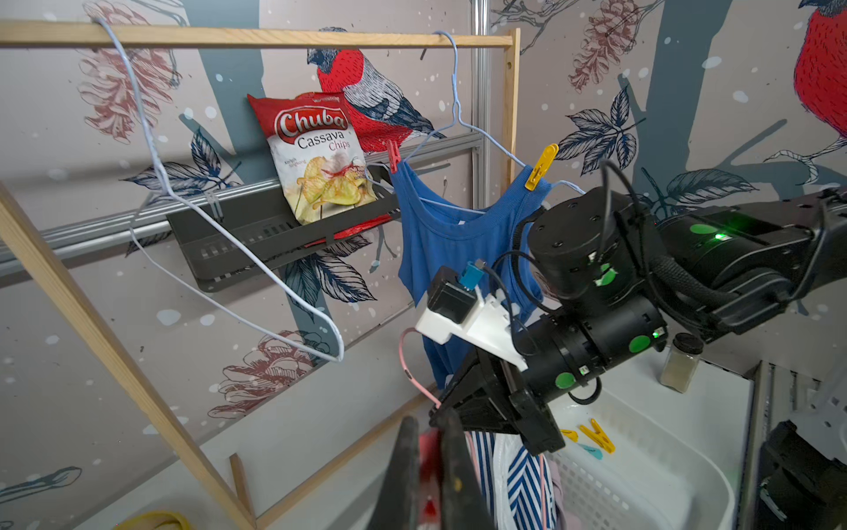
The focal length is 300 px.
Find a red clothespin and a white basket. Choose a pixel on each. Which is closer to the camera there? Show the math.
Red clothespin: at (392, 144), depth: about 52.0 cm
White basket: at (654, 486), depth: about 45.4 cm
Depths: 45.4 < 52.0
Closer: white basket
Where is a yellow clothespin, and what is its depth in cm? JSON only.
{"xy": [542, 170], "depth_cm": 37.0}
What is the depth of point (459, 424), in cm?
8.7
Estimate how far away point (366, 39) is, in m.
0.331
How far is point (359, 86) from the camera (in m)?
0.662
